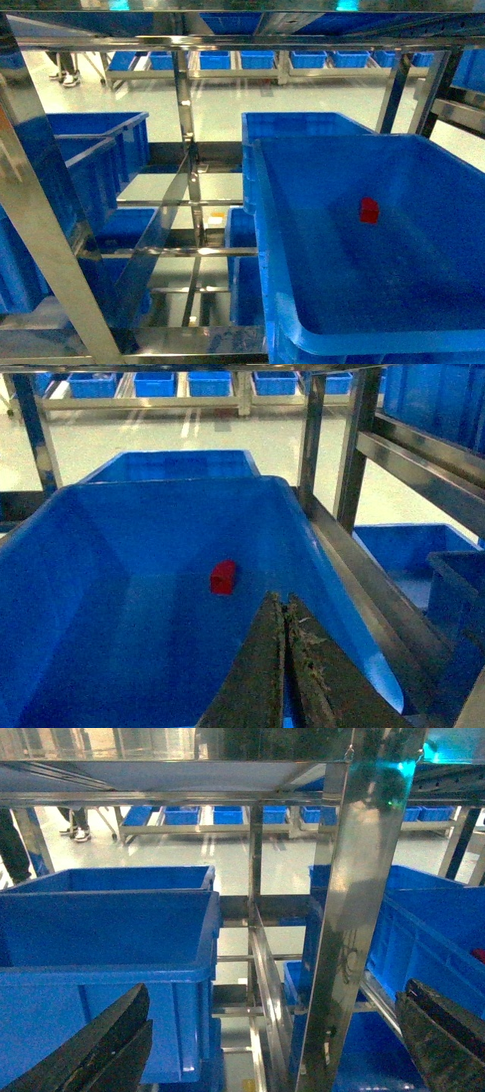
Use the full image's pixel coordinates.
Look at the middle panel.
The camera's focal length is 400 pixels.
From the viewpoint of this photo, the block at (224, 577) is 23.9 inches away.
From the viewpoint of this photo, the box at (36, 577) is 18.1 inches away.
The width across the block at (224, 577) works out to 1.6 inches.
